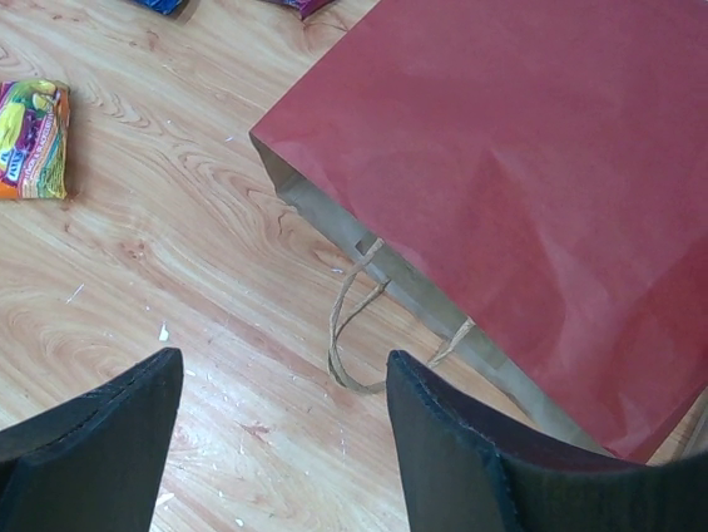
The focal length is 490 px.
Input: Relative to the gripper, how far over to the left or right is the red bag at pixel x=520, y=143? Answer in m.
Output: The off-center distance of the red bag at pixel x=520, y=143 from the gripper centerline is 0.137 m to the right.
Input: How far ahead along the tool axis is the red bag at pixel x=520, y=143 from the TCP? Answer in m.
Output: In the pointing direction, the distance still to close between the jaws and the red bag at pixel x=520, y=143 is 0.177 m.
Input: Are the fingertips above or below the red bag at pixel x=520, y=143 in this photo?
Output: The fingertips appear below the red bag at pixel x=520, y=143 in the photo.
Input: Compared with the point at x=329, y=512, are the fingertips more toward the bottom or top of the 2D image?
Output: The fingertips are closer to the top edge than the point at x=329, y=512.
